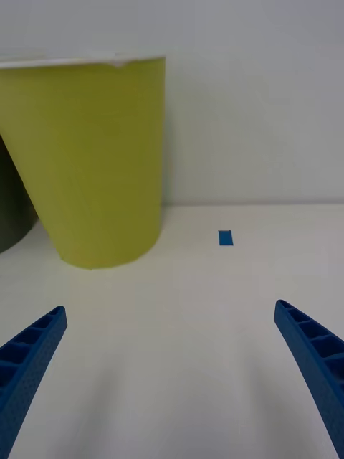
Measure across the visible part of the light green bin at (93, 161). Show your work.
Actual size ≈ 16.1 cm
Edges: (14, 163), (161, 163)
Size in the image = 161 - 14 = 147 px
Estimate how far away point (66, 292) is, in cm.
32.3
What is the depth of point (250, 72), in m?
0.381
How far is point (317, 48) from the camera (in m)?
0.364
